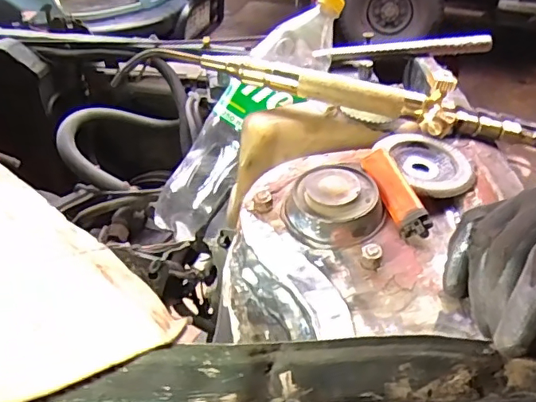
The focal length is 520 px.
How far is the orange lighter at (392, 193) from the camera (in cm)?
39.4
